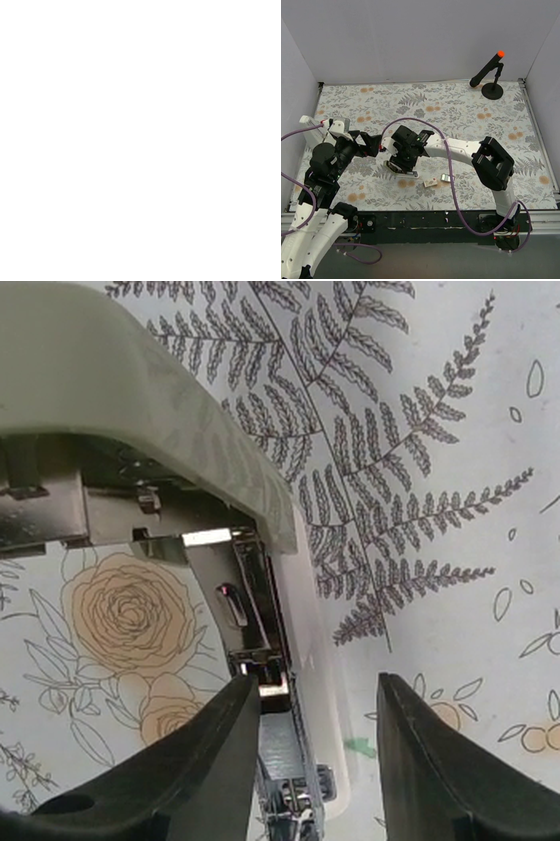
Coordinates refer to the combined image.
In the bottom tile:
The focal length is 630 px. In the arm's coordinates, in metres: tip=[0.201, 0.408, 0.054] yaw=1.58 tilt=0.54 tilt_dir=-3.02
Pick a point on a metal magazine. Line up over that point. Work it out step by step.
Metal magazine: at (277, 746)
Spot straight below the gripper: (326, 636)
Gap right in the image ≈ -0.012 m
Gap up in the image ≈ -0.025 m
Image right, in the arm's axes = (cos(yaw), sin(yaw)) = (cos(1.58), sin(1.58)) = (-0.009, 1.000)
Image up, in the arm's axes = (-sin(yaw), cos(yaw)) = (-1.000, -0.009)
Move = gap right · image right + gap up · image up = -0.012 · (-0.009, 1.000) + (-0.025) · (-1.000, -0.009) = (0.025, -0.012) m
Target = tip + move = (0.201, 0.408) + (0.025, -0.012) = (0.226, 0.396) m
Distance to move = √(0.025² + (-0.012)²) = 0.028 m
Lined up before moving (within 0.02 m)? 0.028 ≥ 0.02, so no
